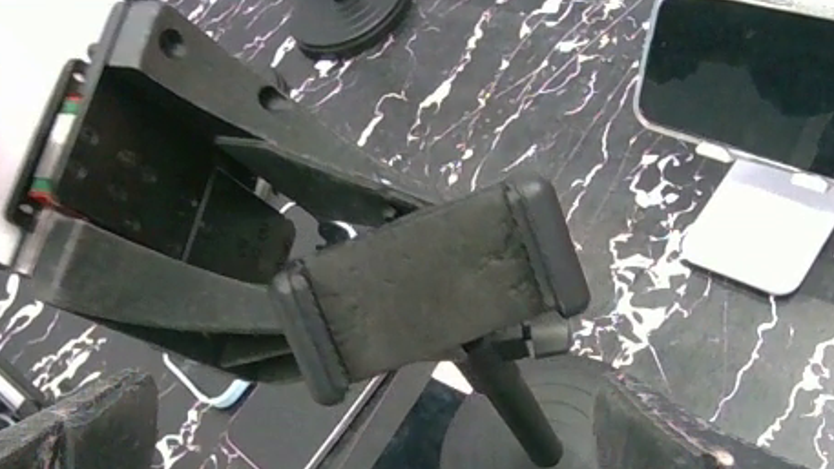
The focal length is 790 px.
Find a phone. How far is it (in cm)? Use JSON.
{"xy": [833, 95], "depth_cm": 36.2}
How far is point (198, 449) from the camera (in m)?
0.51
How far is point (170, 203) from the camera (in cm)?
22.3
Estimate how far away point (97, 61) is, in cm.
21.2
